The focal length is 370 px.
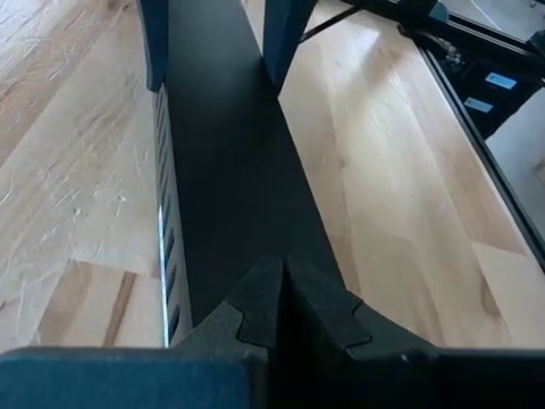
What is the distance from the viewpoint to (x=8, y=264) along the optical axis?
11.4 cm

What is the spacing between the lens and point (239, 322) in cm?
6.5

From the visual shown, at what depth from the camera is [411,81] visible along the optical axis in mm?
297

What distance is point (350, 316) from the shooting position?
69mm

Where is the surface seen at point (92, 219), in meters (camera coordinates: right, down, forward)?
(-0.068, 0.006, 0.134)

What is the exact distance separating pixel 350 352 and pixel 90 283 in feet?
0.320

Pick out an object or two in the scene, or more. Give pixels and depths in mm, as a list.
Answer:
- flat black lid (231, 170): 123 mm

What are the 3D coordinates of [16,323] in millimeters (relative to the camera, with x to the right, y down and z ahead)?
(-78, 36, 105)

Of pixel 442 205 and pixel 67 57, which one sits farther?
pixel 442 205

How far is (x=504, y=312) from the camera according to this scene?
175 millimetres

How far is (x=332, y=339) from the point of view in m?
0.062

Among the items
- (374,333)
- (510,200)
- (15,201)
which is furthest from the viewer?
(510,200)

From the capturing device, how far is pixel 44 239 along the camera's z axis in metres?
0.123

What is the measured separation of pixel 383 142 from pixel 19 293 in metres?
0.202

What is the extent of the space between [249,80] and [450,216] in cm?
12.8

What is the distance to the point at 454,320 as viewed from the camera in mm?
161

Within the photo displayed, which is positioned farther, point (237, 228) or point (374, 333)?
point (237, 228)

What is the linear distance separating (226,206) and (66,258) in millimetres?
61
